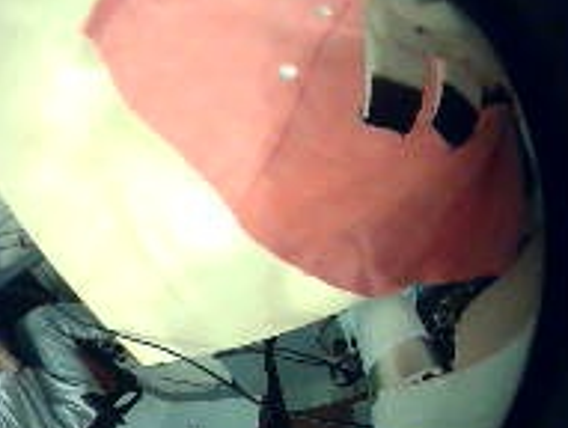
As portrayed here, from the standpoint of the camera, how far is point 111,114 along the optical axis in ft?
0.621

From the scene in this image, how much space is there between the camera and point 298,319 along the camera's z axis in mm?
308

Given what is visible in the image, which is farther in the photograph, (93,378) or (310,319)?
(93,378)

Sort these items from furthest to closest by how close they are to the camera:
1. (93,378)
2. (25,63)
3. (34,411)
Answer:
1. (93,378)
2. (34,411)
3. (25,63)

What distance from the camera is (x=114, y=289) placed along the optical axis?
260 mm

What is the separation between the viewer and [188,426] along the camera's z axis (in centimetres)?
113.1

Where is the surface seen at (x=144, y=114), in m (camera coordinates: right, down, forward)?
(-0.115, -0.099, 0.172)

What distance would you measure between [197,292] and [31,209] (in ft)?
1.028

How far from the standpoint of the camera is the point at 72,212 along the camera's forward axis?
211 millimetres

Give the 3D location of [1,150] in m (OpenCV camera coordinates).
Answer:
(-0.412, -0.137, 0.150)

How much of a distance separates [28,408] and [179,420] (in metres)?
1.256

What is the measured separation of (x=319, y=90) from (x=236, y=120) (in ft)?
0.237

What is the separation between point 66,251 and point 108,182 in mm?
160

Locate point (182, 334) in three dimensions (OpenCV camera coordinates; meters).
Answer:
(-0.141, 0.194, 0.301)

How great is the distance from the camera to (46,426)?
10.74 inches

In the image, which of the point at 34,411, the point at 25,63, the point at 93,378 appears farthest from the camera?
the point at 93,378

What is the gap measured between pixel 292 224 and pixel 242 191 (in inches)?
2.13

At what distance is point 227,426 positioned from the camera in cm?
112.9

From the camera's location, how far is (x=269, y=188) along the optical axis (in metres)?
0.213

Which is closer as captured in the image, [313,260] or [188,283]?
[313,260]

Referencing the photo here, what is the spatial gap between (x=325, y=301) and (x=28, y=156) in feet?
1.559

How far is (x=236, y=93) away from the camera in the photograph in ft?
0.594
